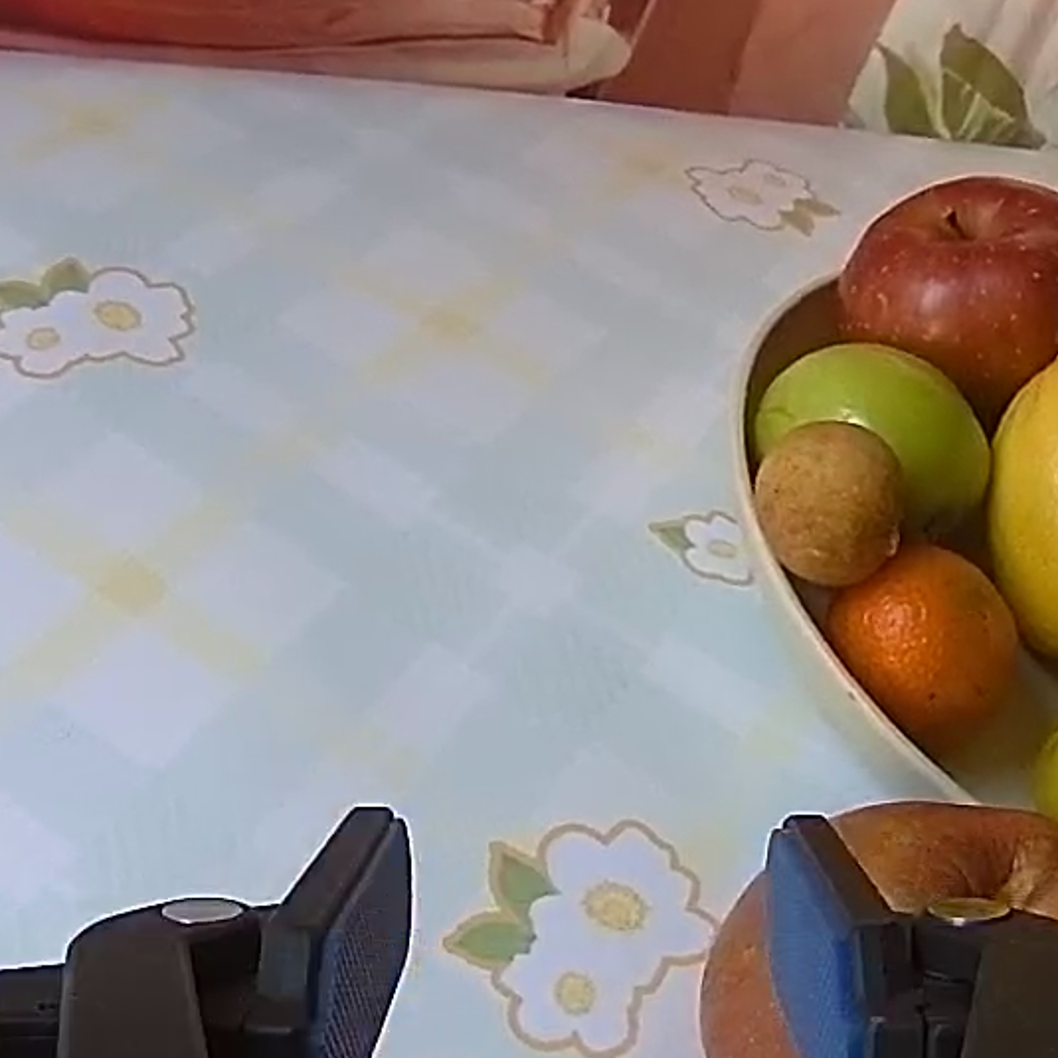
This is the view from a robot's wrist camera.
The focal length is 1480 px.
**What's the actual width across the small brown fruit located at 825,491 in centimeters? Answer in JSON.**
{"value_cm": 2.6}

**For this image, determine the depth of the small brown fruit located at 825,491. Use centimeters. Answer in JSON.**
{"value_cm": 25.0}

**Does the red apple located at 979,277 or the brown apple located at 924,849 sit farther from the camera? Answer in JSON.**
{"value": "red apple"}

